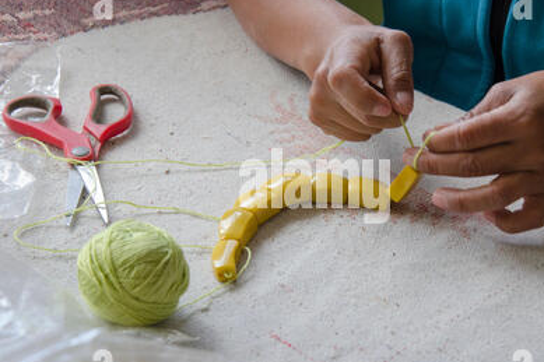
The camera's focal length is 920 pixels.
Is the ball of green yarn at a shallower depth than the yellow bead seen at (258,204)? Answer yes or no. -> Yes.
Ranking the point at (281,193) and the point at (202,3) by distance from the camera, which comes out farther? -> The point at (202,3) lies farther out.
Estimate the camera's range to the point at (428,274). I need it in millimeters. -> Somewhere near 574 mm.
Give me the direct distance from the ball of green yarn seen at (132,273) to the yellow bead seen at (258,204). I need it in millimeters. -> The distance is about 121 mm.
